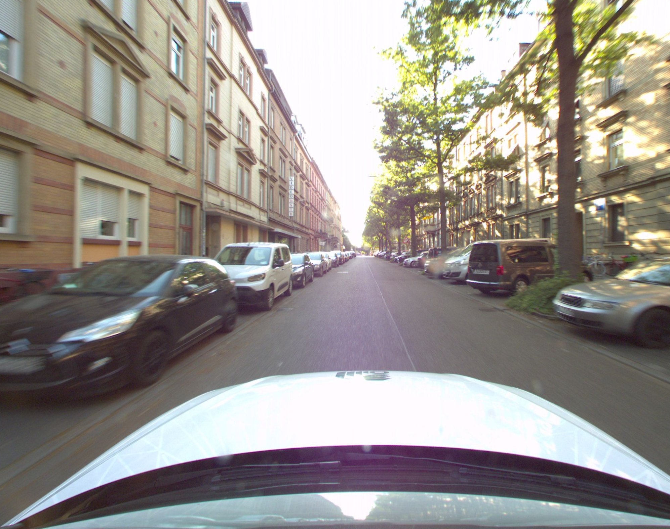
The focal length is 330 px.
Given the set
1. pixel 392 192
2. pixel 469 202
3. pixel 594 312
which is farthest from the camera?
pixel 469 202

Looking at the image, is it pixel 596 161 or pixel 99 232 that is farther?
pixel 596 161

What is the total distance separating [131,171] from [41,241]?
3.91 m

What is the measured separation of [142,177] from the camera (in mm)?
12008

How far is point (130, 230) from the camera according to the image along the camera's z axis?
12114mm

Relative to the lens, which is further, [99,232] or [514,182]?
[514,182]

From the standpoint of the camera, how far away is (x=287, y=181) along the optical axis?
3419 centimetres

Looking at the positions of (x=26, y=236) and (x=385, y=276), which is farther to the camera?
(x=385, y=276)

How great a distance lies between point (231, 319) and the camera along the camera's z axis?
6449mm

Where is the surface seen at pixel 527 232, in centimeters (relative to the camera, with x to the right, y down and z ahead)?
(1403, -232, 2262)

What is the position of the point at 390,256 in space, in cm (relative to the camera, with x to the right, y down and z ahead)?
(959, -139, 5445)

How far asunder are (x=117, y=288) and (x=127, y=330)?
41.6 inches

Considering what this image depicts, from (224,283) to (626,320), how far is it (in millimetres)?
6700

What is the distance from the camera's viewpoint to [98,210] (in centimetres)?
1035

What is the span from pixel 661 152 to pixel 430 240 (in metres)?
46.1

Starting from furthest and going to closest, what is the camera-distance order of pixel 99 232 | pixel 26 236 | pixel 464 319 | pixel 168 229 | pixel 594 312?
pixel 168 229 → pixel 99 232 → pixel 26 236 → pixel 464 319 → pixel 594 312

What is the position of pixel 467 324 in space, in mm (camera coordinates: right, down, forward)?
(2742, 1220, 6589)

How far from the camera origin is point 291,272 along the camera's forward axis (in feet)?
38.1

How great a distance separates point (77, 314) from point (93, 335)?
297mm

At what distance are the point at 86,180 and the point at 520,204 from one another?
25158mm

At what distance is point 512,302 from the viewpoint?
8369 millimetres

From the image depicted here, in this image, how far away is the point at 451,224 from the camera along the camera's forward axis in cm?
4267

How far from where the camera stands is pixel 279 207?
103ft
